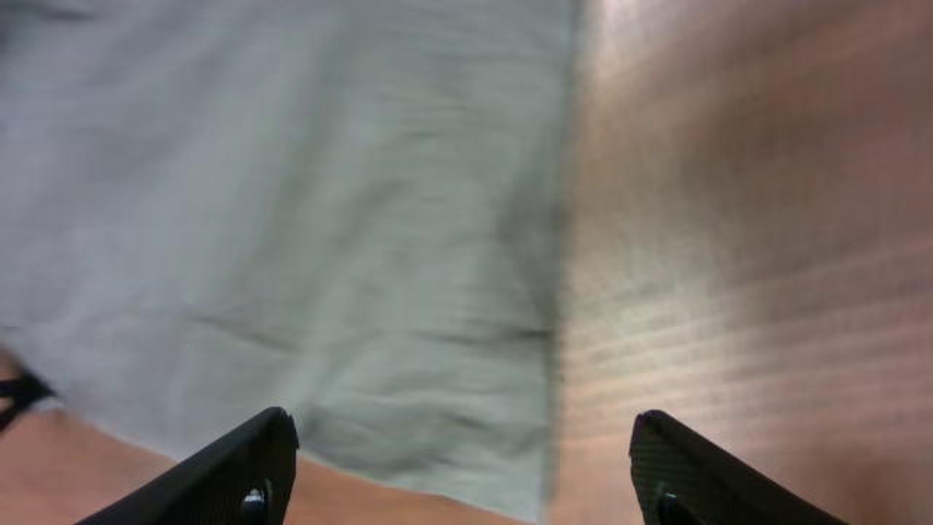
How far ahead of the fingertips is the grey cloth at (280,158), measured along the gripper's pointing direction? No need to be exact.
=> ~13 cm.
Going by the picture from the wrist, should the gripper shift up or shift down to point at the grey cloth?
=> Up.
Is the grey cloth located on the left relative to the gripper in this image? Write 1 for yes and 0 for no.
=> 1
